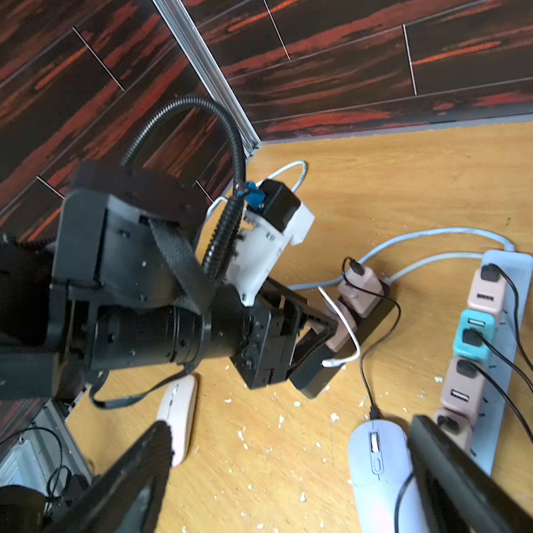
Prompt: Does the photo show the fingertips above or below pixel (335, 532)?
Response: above

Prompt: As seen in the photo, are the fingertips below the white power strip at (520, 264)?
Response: yes

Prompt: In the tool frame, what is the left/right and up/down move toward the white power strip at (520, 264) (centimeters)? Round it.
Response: right: 24 cm, down: 5 cm

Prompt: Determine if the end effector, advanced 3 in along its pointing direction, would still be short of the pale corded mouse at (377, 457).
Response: yes

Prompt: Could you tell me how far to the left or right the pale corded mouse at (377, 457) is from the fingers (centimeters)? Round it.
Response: right: 8 cm

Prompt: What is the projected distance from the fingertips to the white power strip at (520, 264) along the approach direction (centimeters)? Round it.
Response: 22 cm

